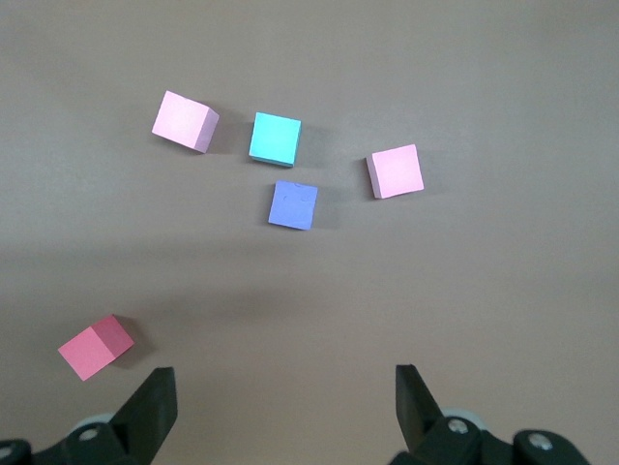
In this photo, the way the pink block at (186, 121) must go, left or right, to reach the purple block at (293, 203) is right.
To get to the spot where the purple block at (293, 203) is, the light blue block at (276, 135) should go, by the camera's axes, 2 cm right, 9 cm down and 1 cm forward.
best vertical move in the frame to get closer to the pink block at (186, 121): up
